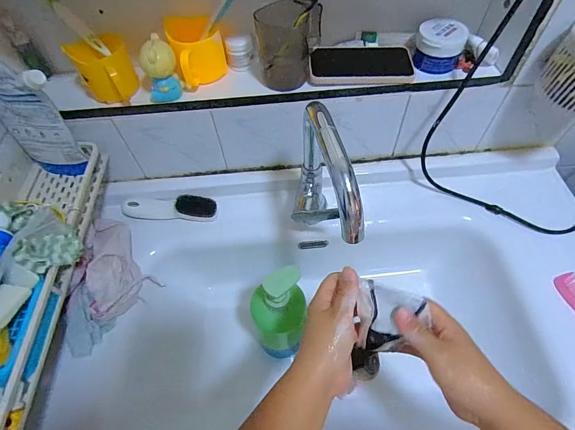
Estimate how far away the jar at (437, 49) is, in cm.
49.2
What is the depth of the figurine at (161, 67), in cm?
47.2
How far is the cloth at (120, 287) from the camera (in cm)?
51.2
